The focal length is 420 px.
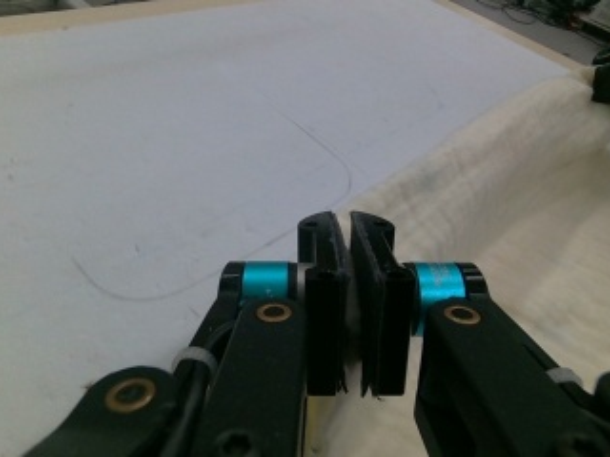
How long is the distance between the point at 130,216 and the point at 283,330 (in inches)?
5.56

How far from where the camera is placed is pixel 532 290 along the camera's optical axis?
20.0 centimetres

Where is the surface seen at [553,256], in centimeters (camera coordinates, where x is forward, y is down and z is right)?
(21.9, 1.5, 13.2)

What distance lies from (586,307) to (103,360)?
0.212 metres

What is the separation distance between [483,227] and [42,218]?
0.203 metres

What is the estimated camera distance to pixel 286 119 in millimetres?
259

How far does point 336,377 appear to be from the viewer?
3.15 inches

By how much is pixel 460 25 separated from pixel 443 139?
0.247 meters

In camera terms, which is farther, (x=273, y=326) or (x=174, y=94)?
(x=174, y=94)

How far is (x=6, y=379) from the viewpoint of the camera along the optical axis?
13.0 centimetres

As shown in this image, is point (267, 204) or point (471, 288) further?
point (267, 204)

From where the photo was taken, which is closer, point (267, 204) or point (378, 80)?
point (267, 204)

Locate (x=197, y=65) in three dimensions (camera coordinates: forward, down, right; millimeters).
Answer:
(283, -112, -74)

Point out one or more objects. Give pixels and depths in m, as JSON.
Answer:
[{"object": "cloth", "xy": [515, 208], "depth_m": 0.228}]

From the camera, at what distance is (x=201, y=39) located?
0.311 meters

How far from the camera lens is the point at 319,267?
8.1 centimetres

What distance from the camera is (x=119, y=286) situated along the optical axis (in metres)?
0.159

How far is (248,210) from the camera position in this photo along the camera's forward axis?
20.0 cm
